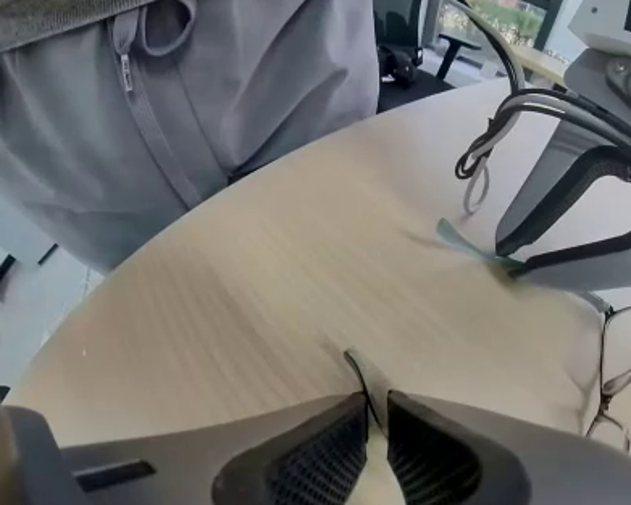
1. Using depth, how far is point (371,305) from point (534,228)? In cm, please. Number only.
10.4
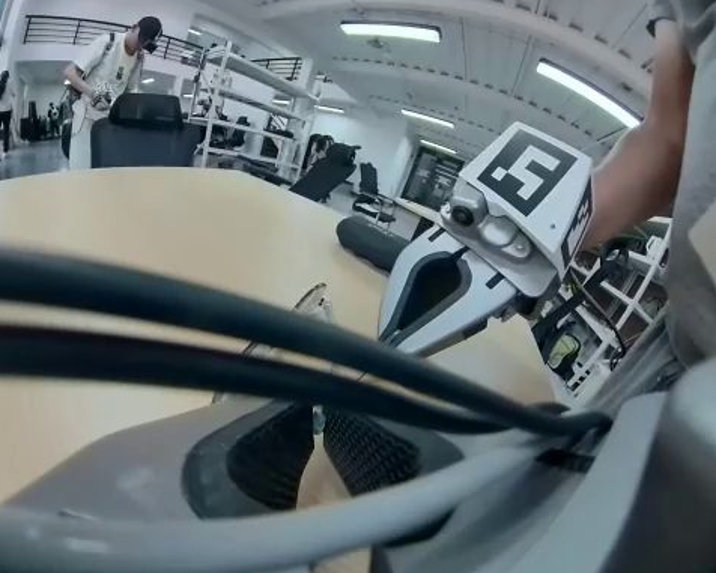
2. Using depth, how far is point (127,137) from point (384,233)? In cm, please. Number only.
119.4
